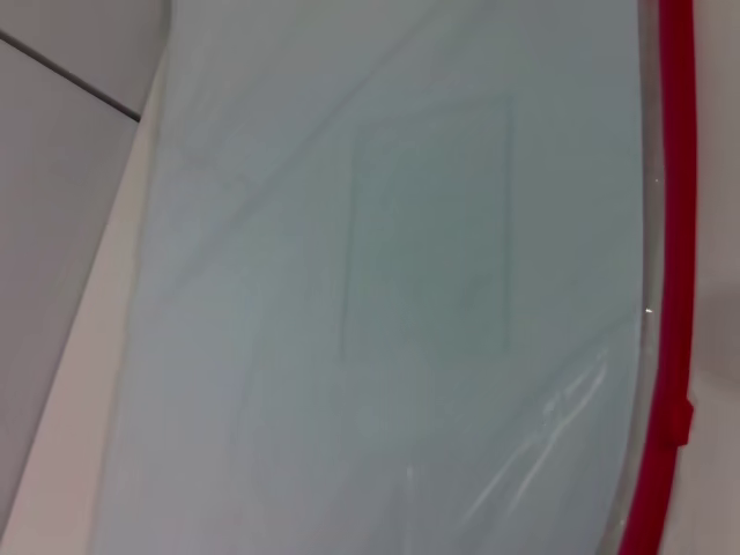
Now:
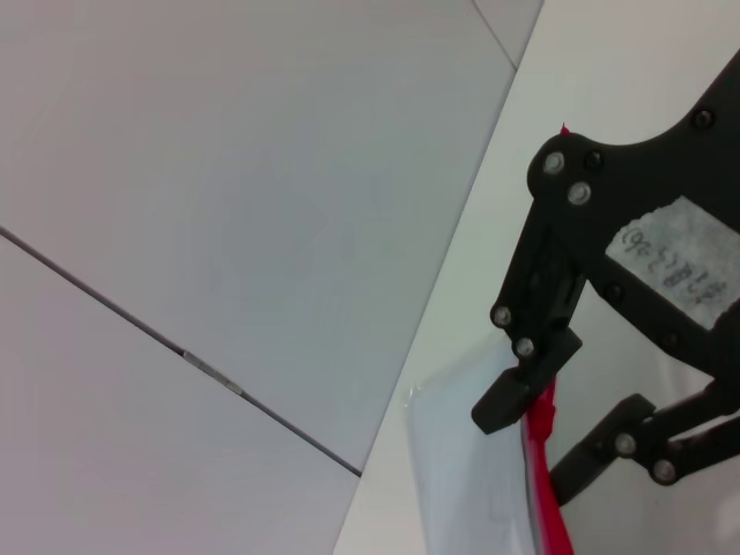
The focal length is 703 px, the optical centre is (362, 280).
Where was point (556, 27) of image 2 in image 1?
out of view
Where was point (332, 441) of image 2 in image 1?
[87, 68]
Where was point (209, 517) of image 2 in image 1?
out of view
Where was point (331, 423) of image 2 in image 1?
[81, 41]
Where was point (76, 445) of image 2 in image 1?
out of view
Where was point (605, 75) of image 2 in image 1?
out of view
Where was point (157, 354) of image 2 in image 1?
out of view
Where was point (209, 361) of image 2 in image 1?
out of view
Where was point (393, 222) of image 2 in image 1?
out of view
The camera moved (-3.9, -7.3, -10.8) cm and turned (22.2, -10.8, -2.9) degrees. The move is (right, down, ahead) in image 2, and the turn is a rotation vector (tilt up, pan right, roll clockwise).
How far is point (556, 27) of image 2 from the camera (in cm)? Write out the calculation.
Match in image 1: out of view, so can't triangulate
Estimated depth ≈ 64.3 cm
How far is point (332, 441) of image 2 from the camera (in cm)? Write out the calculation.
Match in image 1: (87, 68)
Lens distortion: small
Without the rotation = (87, 68) rotated by (-22.2, 10.8, 2.9) degrees = (243, 342)
Parallax in y = 342 - 441 = -99 px
Pixels from centre = 342 - 280 = 62 px
Depth = (focal length × move down - pixels from centre × move ahead) / parallax = (703 × (-7.3) - 62 × (-10.8)) / (-99) = (-5131.9 - (-669.6)) / (-99) = -4462.3 / (-99) = 45.1 cm
